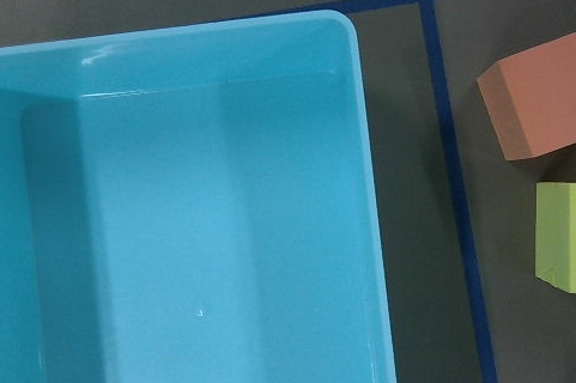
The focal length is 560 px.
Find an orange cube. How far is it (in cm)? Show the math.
Pixel: (553, 95)
Edges: (535, 46), (571, 144)
Apparent size = √((571 - 535)² + (144 - 46)²) = 104 px
Actual size ≈ 6.1 cm
Depth = focal length · actual size / apparent size = 560 · 6.1 / 104 = 32.8 cm
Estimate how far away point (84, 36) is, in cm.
38.4
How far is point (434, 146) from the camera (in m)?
0.382
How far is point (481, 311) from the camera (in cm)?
38.0
